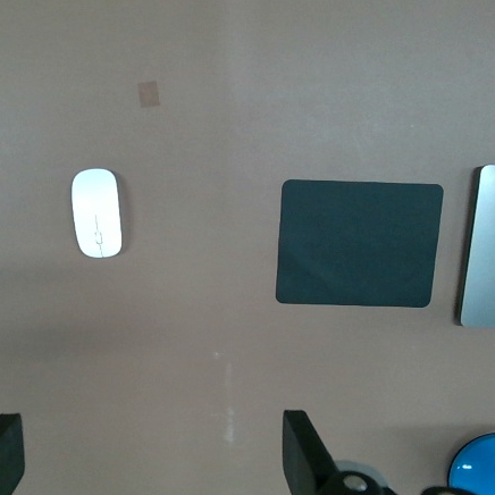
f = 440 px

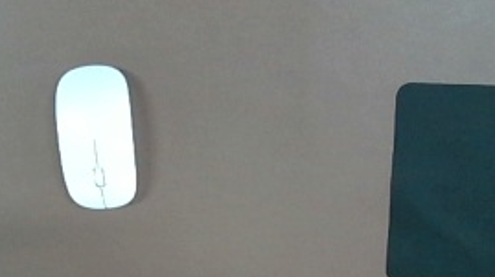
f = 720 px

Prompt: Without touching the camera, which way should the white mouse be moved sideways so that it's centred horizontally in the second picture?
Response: right

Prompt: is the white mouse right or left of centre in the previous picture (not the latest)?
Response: left

